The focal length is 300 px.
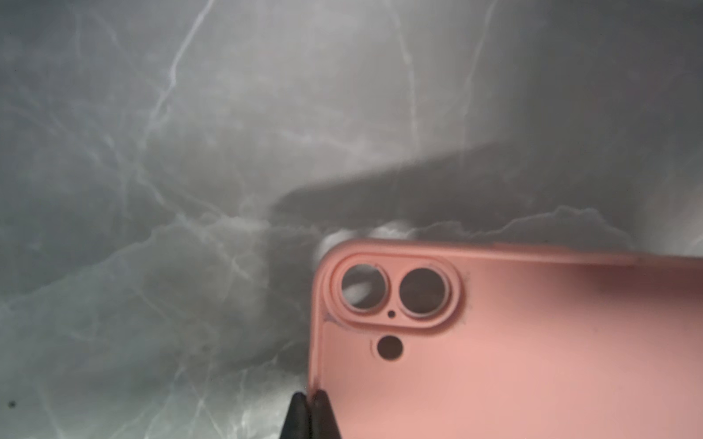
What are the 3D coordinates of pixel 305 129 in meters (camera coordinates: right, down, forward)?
(-0.016, -0.028, 0.098)

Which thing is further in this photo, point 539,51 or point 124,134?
point 539,51

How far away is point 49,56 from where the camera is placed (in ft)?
0.27

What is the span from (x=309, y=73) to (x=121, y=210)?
75 mm

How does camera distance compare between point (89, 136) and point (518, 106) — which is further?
point (518, 106)

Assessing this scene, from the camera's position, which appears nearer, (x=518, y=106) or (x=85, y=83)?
(x=85, y=83)

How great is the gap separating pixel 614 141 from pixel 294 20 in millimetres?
117

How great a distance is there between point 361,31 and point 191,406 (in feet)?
0.45

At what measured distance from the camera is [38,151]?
84 mm

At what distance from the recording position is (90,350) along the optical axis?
0.09m

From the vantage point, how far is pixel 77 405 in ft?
0.30

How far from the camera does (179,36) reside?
9.0 centimetres

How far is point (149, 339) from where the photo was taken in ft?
0.31

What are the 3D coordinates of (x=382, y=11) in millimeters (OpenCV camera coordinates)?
(9, -61, 100)

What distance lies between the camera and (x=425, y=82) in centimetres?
10.4

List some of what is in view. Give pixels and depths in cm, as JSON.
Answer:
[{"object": "pink phone case", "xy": [548, 361], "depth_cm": 10.4}]

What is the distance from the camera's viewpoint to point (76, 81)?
85 millimetres

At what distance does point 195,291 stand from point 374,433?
0.255 feet
